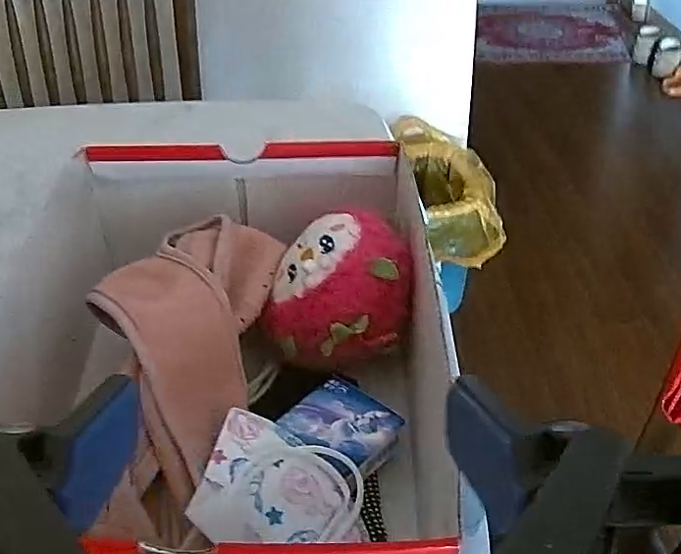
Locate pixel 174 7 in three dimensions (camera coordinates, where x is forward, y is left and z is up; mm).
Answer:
(1190, 288, 466)

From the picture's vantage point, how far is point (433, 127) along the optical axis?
5.033 feet

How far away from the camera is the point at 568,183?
191.5 cm

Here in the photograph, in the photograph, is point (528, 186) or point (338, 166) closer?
point (338, 166)

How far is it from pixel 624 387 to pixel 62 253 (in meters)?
1.226

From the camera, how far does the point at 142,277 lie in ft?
1.280

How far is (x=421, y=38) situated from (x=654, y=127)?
3.764 feet

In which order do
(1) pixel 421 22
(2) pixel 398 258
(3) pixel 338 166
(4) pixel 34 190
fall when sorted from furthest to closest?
1. (1) pixel 421 22
2. (4) pixel 34 190
3. (3) pixel 338 166
4. (2) pixel 398 258

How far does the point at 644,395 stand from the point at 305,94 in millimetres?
912

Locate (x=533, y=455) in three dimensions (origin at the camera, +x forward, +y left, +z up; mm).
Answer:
(95, -26, -24)

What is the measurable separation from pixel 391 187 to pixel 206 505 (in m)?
0.242

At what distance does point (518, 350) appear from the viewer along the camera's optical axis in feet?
4.780

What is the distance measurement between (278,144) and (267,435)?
19.1cm

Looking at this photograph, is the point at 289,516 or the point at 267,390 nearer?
the point at 289,516

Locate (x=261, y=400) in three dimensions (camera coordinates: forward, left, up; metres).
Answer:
(0.424, 0.046, -0.072)

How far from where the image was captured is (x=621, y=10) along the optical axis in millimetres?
2885

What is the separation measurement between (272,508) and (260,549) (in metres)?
0.078

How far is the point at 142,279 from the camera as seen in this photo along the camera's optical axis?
1.284ft

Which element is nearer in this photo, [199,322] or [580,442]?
[580,442]

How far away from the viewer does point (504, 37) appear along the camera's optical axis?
2.638 m

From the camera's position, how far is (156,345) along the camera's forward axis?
0.342m

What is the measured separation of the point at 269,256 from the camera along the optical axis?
424mm

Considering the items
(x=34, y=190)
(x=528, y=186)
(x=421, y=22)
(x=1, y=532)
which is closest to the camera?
(x=1, y=532)
